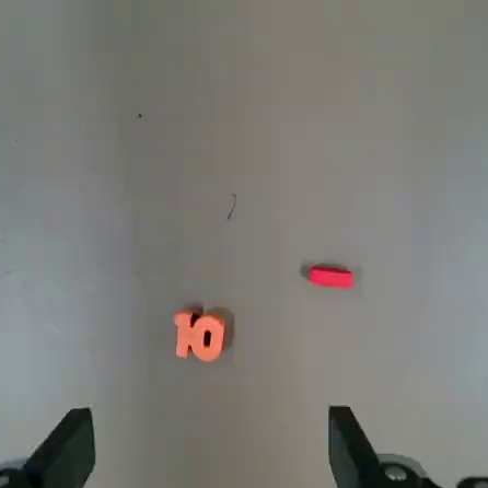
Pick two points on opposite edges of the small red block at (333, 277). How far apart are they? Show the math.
True size ~ 3.5 cm
Edges: (308, 274), (354, 280)
Size in pixels = sqrt((354 - 308)**2 + (280 - 274)**2) = 46 px
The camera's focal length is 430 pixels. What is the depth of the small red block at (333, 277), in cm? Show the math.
Depth = focal length * true size / size in pixels = 430 * 3.5 / 46 = 32.7 cm
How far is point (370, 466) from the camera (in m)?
0.10
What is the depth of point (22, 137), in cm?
33.9
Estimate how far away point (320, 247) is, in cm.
33.1
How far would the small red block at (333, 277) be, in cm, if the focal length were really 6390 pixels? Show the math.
Depth = focal length * true size / size in pixels = 6390 * 3.5 / 46 = 486.2 cm
